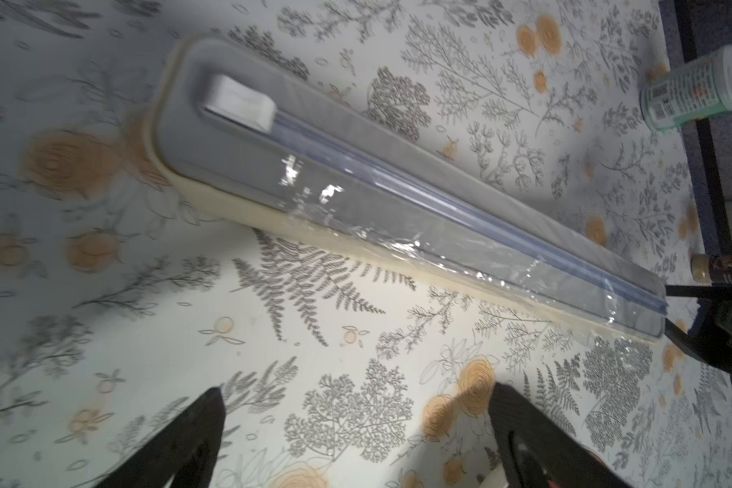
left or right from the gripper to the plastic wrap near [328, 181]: Left
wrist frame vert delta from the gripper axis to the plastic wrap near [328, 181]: Up: 0.06 metres
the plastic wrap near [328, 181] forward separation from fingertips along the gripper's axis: 0.04 metres
